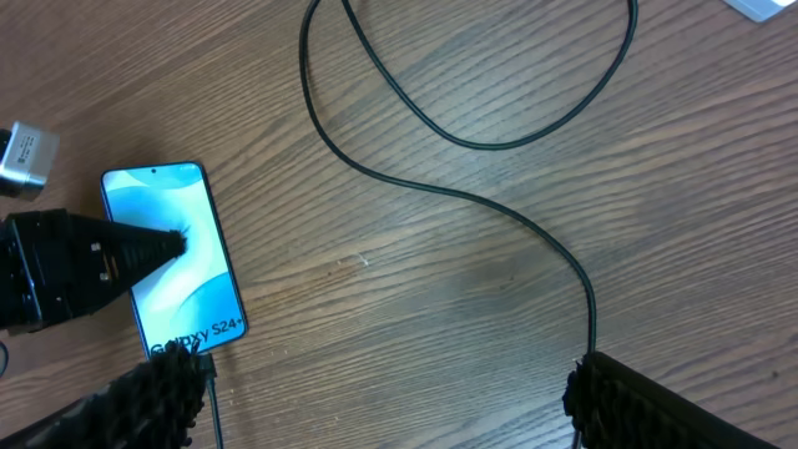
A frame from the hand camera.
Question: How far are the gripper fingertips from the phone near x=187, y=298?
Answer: Right now, the phone near x=187, y=298 is 11.9 inches from the gripper tips.

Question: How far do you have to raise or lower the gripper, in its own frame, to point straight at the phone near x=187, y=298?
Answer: The up/down move of the end effector in its own frame that lines it up with the phone near x=187, y=298 is 5.0 inches down.

